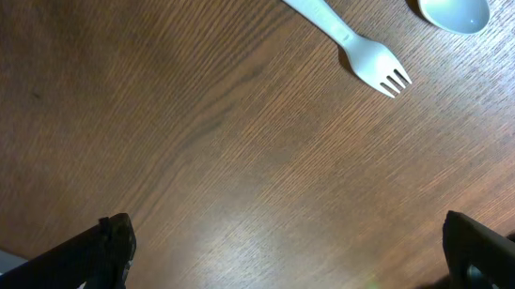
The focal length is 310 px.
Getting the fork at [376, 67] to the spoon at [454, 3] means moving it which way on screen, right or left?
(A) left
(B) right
B

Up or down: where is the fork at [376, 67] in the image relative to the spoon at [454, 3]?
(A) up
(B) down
B

